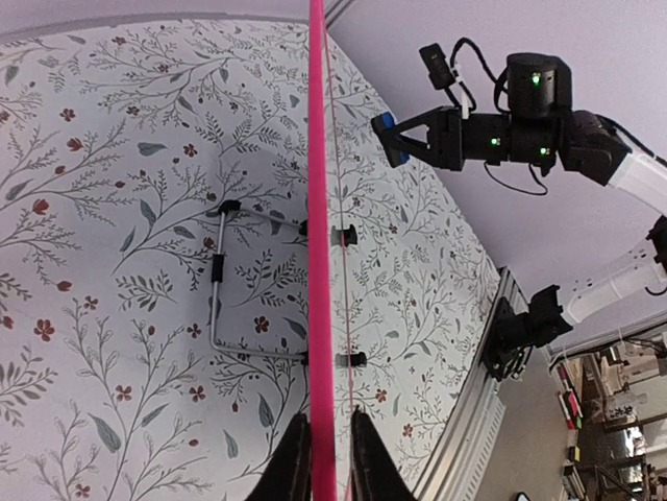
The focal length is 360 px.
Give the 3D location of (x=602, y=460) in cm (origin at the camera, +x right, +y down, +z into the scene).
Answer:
(254.6, 200.4, 221.0)

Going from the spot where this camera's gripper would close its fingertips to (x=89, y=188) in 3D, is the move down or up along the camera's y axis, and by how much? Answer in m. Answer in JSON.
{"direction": "up", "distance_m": 0.104}

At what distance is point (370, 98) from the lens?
681mm

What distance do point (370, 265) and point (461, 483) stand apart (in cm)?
34.3

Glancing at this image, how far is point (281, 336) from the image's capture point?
0.340 m

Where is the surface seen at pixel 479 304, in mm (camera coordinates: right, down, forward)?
(281, 110, 622)

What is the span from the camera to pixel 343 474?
312mm

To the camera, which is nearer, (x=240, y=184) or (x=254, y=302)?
(x=254, y=302)

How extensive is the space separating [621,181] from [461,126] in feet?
0.631

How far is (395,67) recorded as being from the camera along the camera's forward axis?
723 millimetres

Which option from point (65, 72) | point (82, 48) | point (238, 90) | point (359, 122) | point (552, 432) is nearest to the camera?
point (65, 72)

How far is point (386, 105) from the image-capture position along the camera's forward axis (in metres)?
0.715

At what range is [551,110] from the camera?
311 mm

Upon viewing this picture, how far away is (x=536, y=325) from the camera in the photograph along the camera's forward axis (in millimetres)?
529

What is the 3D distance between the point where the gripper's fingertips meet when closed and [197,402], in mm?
215

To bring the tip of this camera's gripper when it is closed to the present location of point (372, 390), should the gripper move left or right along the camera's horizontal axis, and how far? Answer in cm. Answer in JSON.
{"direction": "right", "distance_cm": 4.8}

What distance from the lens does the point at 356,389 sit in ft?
1.208

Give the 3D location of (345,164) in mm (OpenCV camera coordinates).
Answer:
(23, -122, 525)

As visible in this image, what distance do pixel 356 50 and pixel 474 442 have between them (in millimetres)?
832

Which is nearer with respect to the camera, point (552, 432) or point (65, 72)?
point (65, 72)

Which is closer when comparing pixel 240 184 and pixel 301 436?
pixel 301 436

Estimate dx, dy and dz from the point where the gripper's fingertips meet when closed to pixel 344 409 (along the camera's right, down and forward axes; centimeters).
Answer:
(1.5, 11.9, 25.2)

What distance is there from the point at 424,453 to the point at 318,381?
0.394 meters

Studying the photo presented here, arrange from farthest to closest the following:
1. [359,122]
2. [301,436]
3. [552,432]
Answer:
[552,432], [359,122], [301,436]

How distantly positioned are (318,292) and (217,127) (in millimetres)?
356

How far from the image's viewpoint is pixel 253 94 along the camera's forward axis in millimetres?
460

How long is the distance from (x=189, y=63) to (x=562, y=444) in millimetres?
1096
